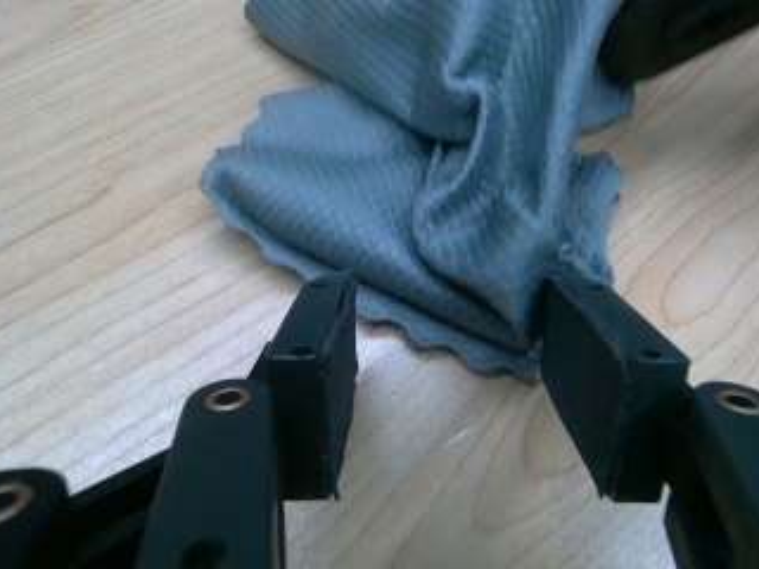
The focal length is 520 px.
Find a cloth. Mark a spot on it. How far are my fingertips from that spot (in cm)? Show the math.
Where the fingertips would meet: at (445, 319), depth: about 11.4 cm
Cloth: at (406, 176), depth: about 12.4 cm
Forward = object depth - fingertip depth = 12.4 - 11.4 = 1.0 cm
Right of the fingertips: about -0.8 cm
Down from the fingertips: about -3.4 cm
Distance = sqrt(forward^2 + right^2 + down^2) = sqrt(1.0^2 + (-0.8)^2 + (-3.4)^2) = 3.6 cm
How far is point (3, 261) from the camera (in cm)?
13.0
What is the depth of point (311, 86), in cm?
16.1
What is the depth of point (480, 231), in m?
0.10
